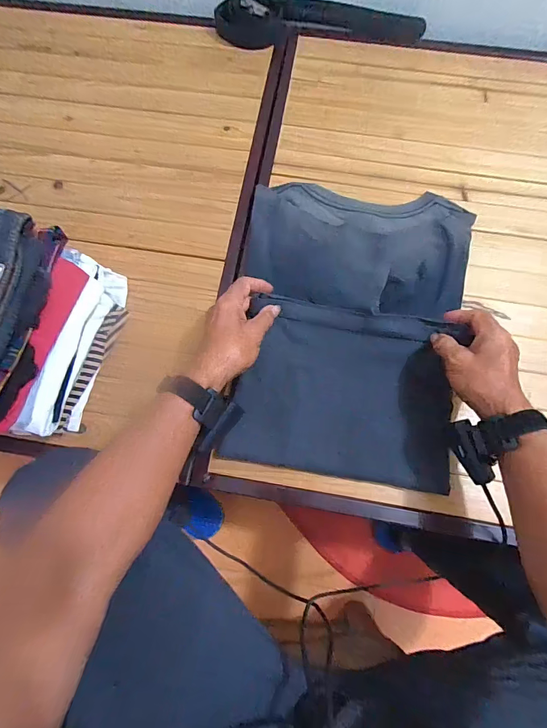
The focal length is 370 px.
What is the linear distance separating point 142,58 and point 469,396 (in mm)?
770

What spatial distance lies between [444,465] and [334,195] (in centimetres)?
41.0

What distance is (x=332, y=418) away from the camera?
0.471m

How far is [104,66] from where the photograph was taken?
0.639 m

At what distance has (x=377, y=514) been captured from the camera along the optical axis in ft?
2.459

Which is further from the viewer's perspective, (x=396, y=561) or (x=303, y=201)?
(x=396, y=561)

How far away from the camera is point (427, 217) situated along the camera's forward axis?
1.754ft

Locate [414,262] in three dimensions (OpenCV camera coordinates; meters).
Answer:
(0.199, -0.144, 0.517)

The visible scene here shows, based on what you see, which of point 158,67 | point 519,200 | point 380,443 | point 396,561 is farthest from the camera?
point 396,561

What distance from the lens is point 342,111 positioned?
608 millimetres

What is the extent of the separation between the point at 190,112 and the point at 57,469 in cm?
58.7

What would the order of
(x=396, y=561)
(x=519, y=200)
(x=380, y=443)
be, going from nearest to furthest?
(x=380, y=443)
(x=519, y=200)
(x=396, y=561)

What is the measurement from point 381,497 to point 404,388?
0.140 metres

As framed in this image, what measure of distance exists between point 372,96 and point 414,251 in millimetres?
301

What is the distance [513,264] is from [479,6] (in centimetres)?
66.2

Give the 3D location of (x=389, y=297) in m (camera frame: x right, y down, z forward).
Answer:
(0.156, -0.089, 0.493)

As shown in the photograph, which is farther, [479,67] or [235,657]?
[479,67]

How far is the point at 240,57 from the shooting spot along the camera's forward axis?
25.30 inches

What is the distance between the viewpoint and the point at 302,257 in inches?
20.65

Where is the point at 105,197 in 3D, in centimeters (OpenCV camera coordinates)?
(-26.0, -25.9, 56.7)

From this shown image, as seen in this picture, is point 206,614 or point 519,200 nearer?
point 206,614

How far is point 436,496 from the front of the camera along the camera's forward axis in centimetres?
44.5

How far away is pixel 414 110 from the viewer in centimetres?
59.6
